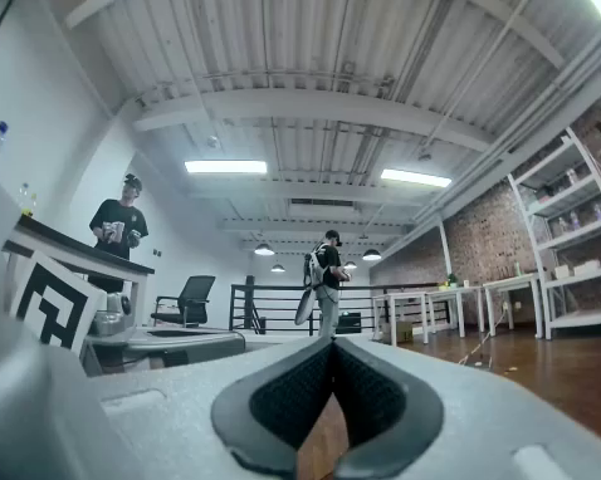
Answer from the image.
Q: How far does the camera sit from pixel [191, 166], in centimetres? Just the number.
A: 241.0
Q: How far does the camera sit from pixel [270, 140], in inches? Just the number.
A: 106.8
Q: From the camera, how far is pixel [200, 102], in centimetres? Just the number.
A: 172.8
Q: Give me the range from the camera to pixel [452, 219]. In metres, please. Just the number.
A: 3.278
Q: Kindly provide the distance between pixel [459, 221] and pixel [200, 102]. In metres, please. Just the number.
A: 4.714
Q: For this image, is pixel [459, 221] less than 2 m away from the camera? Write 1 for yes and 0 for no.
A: 0
